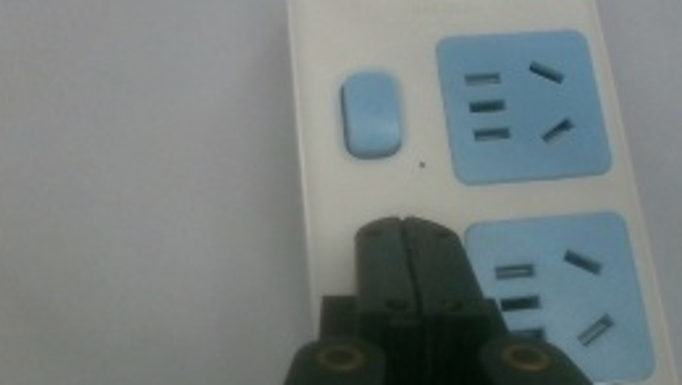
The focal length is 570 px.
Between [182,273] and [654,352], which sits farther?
[182,273]

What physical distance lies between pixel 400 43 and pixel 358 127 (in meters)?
0.023

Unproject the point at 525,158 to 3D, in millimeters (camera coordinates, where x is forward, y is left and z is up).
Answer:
(120, -39, 7)

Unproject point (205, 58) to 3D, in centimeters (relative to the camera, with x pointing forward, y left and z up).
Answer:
(15.6, 3.6, 3.6)

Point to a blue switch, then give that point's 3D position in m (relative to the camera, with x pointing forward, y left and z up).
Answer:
(373, 113), at (0.121, -0.007, 0.016)

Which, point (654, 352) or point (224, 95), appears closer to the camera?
point (654, 352)

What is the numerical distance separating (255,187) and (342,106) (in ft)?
0.121

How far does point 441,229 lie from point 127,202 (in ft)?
0.266

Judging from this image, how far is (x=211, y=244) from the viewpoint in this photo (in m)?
0.143

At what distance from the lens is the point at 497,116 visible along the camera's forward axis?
0.123 metres

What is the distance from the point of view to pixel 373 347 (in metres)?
0.071

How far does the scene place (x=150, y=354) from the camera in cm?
13.5

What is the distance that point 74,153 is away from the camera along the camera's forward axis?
147mm

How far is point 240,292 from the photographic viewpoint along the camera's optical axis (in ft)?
0.458

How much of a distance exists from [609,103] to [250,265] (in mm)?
91

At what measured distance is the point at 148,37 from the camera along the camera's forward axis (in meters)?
0.157

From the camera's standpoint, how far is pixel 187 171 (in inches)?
5.80

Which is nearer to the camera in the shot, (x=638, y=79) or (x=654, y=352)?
(x=654, y=352)
